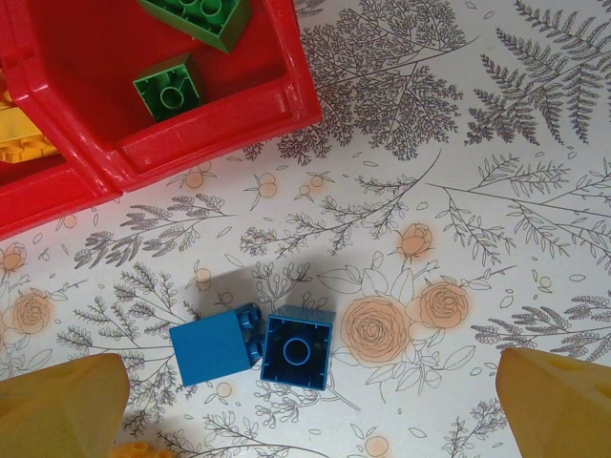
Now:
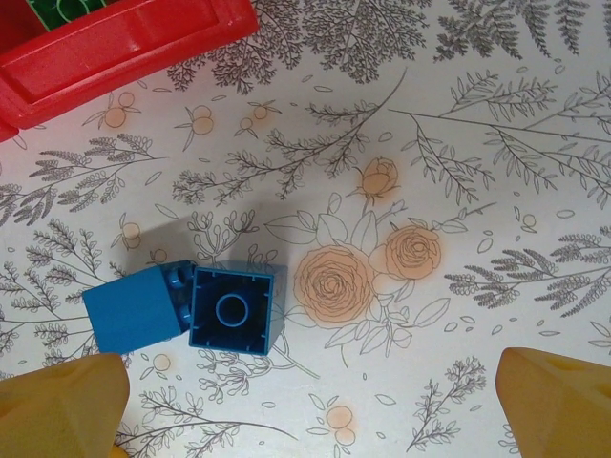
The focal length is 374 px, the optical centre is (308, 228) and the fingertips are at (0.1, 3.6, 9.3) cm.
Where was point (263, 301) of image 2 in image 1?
[323, 345]
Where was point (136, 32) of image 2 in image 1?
[226, 122]
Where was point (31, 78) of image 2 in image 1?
[142, 156]
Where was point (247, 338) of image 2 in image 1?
[307, 375]
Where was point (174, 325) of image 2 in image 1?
[245, 361]
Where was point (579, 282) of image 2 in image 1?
[590, 338]
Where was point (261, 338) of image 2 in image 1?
[320, 375]
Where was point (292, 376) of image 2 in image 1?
[336, 407]
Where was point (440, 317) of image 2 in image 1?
[467, 362]
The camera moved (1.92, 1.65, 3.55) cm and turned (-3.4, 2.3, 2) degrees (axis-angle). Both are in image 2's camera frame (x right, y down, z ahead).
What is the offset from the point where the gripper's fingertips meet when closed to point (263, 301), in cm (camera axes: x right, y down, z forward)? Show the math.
Same point in image 1: (323, 345)
Lens distortion: small
Corrected for the turn = (323, 345) rotated by (3.4, -2.3, -2) degrees = (311, 321)
Parallax in x = 311 − 263 = 48 px
Pixels from centre = 311 − 308 = 3 px
Depth = (focal length × move right − pixels from centre × move ahead) ÷ parallax = (374 × 1.92 − 3 × 3.55) ÷ 48 = (718.08 − 10.65) ÷ 48 = 707.43 ÷ 48 = 14.7 cm
Right of the camera = (x − centre x) × depth ÷ focal length = (263 − 308) × 14.7 ÷ 374 = -1.8 cm
Down from the camera = (y − centre y) × depth ÷ focal length = (301 − 228) × 14.7 ÷ 374 = 2.9 cm
Offset = (right, down, depth) − fingertips = (-1.8, 2.9, 14.7) − (0.1, 3.6, 9.3) = (-1.9, -0.7, 5.4) cm
Between the fingers? no
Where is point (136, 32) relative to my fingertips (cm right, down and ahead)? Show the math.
Same point in image 1: (226, 122)
Lens distortion: small
Corrected for the turn = (226, 122) rotated by (3.4, -2.3, -2) degrees = (204, 100)
Parallax in x = 204 − 136 = 68 px
Pixels from centre = 204 − 308 = -104 px
Depth = (focal length × move right − pixels from centre × move ahead) ÷ parallax = (374 × 1.92 − (-104) × 3.55) ÷ 68 = (718.08 − (-369.2)) ÷ 68 = 1087.28 ÷ 68 = 16.0 cm
Right of the camera = (x − centre x) × depth ÷ focal length = (136 − 308) × 16.0 ÷ 374 = -7.4 cm
Down from the camera = (y − centre y) × depth ÷ focal length = (32 − 228) × 16.0 ÷ 374 = -8.4 cm
Offset = (right, down, depth) − fingertips = (-7.4, -8.4, 16.0) − (0.1, 3.6, 9.3) = (-7.5, -12.0, 6.7) cm
Between the fingers? no
